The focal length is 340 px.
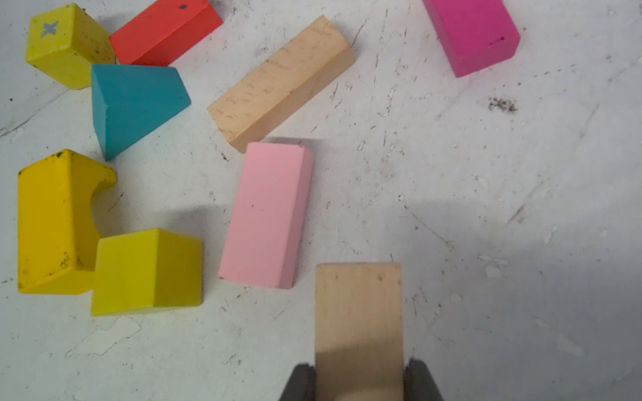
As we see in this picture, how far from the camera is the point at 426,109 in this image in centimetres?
16.1

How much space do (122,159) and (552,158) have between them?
0.728 feet

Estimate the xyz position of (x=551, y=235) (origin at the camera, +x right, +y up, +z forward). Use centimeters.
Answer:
(9.5, -1.3, 13.2)

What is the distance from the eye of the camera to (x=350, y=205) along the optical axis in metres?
0.161

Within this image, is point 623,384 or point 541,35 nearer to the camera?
point 623,384

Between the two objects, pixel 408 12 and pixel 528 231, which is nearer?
pixel 528 231

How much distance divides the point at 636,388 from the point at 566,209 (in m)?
0.063

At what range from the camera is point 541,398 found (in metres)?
0.121

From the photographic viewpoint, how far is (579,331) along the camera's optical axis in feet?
0.402

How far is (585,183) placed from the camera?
133 millimetres

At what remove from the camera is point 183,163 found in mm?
193

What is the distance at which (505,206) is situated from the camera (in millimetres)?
140

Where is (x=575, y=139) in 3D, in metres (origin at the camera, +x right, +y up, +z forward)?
(0.112, 0.025, 0.138)

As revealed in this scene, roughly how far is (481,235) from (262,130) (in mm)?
115

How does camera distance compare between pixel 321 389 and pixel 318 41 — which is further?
pixel 318 41

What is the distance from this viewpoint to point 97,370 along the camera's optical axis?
0.583 ft

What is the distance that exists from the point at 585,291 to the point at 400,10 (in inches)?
6.03

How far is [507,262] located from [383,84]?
3.89 inches

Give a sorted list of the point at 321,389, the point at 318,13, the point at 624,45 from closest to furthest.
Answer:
the point at 321,389 < the point at 624,45 < the point at 318,13

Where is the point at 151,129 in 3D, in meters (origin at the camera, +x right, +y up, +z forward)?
(-0.094, 0.038, 0.202)

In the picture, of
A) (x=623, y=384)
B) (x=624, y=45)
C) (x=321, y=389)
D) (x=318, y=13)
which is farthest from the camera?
(x=318, y=13)

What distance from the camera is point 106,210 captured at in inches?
7.84

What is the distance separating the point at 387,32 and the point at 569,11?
0.090m
